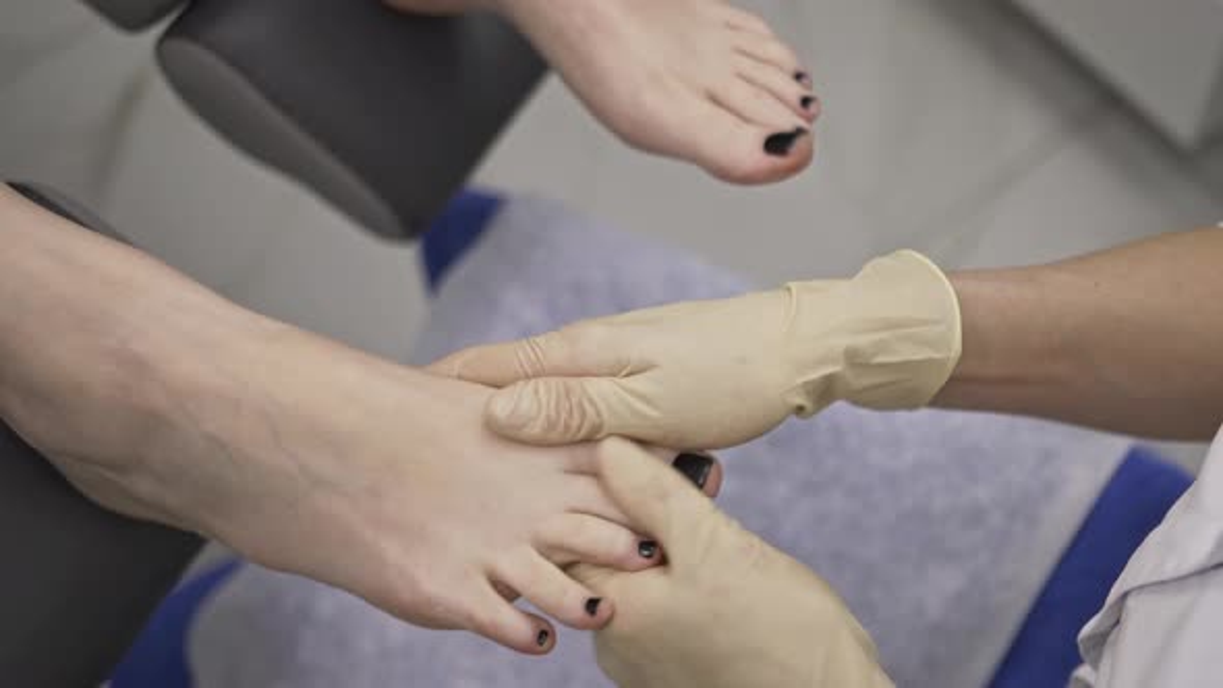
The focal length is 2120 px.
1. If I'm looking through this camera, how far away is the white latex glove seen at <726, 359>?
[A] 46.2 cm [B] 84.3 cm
B
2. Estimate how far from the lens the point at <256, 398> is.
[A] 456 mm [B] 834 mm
B
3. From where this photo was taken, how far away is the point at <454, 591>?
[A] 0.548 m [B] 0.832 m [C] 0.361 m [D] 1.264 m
B
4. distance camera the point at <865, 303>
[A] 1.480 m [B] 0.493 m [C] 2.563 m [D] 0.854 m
D
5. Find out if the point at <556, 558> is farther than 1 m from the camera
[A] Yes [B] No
B
